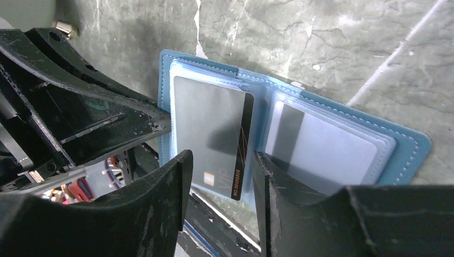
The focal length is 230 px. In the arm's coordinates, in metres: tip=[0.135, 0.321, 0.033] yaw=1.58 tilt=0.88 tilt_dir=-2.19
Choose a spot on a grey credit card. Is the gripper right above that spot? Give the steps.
Grey credit card: at (208, 123)
Spot straight below the gripper: (226, 154)
Offset right in the image ≈ -0.011 m
Offset up in the image ≈ 0.020 m
Image right, in the arm's axes = (cos(yaw), sin(yaw)) = (cos(1.58), sin(1.58)) = (-0.009, 1.000)
Image up, in the arm's axes = (-sin(yaw), cos(yaw)) = (-1.000, -0.009)
Move = offset right × image right + offset up × image up = -0.011 × (-0.009, 1.000) + 0.020 × (-1.000, -0.009) = (-0.020, -0.011) m
Target = tip + move = (0.135, 0.321) + (-0.020, -0.011) = (0.115, 0.310) m
Distance to move = √((-0.020)² + (-0.011)²) = 0.023 m
Lined up (within 0.02 m)? 0.023 ≥ 0.02, so no
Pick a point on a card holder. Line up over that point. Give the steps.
Card holder: at (407, 144)
Spot straight below the gripper: (226, 154)
Offset right in the image ≈ 0.088 m
Offset up in the image ≈ 0.031 m
Image right, in the arm's axes = (cos(yaw), sin(yaw)) = (cos(1.58), sin(1.58)) = (-0.009, 1.000)
Image up, in the arm's axes = (-sin(yaw), cos(yaw)) = (-1.000, -0.009)
Move = offset right × image right + offset up × image up = 0.088 × (-0.009, 1.000) + 0.031 × (-1.000, -0.009) = (-0.032, 0.088) m
Target = tip + move = (0.135, 0.321) + (-0.032, 0.088) = (0.103, 0.409) m
Distance to move = √((-0.032)² + 0.088²) = 0.094 m
Lined up before the move (within 0.02 m)? 0.094 ≥ 0.02, so no
